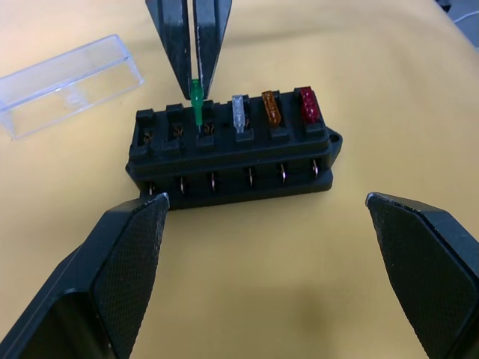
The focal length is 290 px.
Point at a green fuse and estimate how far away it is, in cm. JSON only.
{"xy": [197, 91], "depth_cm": 14.2}
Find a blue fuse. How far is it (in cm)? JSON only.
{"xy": [238, 108], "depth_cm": 13.9}
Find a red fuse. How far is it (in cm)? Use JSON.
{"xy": [268, 97], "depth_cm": 14.3}
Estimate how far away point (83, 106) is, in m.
0.201
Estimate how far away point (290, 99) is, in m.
0.146
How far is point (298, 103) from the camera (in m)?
0.144
